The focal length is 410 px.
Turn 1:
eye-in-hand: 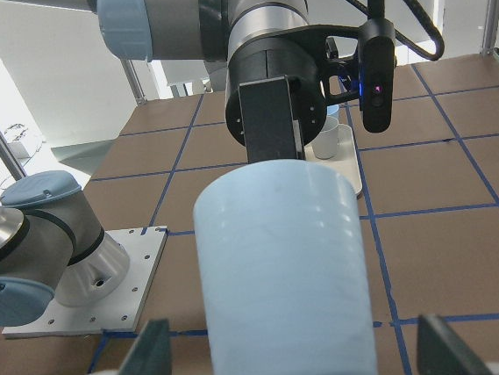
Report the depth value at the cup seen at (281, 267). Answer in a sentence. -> Seen from the camera, the cup seen at (281, 267) lies at a depth of 148 millimeters.
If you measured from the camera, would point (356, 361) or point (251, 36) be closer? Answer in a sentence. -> The nearer to the camera, of point (356, 361) and point (251, 36), is point (356, 361).
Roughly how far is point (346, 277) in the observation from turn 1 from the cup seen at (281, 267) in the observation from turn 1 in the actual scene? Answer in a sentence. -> The estimated distance from the cup seen at (281, 267) in the observation from turn 1 to point (346, 277) in the observation from turn 1 is 26 millimeters.
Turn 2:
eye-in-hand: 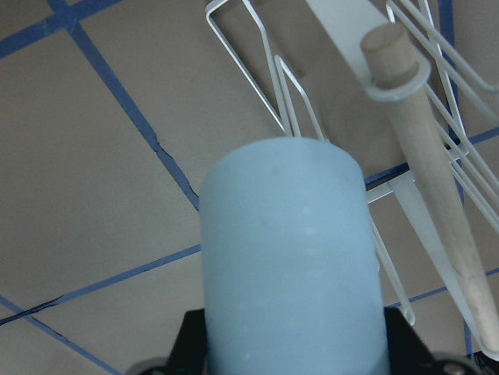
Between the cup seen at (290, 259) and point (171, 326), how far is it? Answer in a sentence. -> distance from point (171, 326) to the cup seen at (290, 259) is roughly 420 millimeters
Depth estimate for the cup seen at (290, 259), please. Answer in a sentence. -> The distance from the camera to the cup seen at (290, 259) is 126 millimeters.
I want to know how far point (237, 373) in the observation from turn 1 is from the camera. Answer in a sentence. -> The camera is separated from point (237, 373) in the observation from turn 1 by 142 millimeters.
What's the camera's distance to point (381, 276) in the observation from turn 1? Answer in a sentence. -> The estimated depth of point (381, 276) in the observation from turn 1 from the camera is 685 millimeters.
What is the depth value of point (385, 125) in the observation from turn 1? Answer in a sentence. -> Point (385, 125) in the observation from turn 1 appears at a camera distance of 309 millimeters.
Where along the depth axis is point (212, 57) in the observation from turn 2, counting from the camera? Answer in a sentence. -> The estimated depth of point (212, 57) in the observation from turn 2 from the camera is 285 millimeters.
